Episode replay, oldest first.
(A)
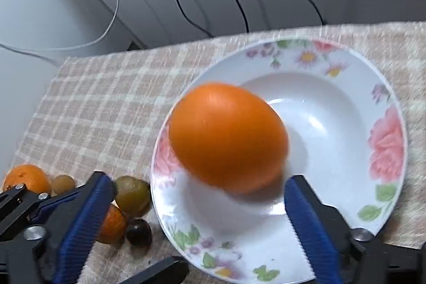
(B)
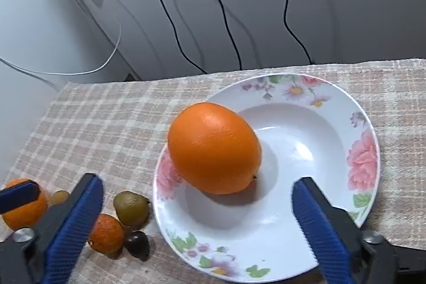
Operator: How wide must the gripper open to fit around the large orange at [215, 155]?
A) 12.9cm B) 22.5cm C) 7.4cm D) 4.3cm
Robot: C
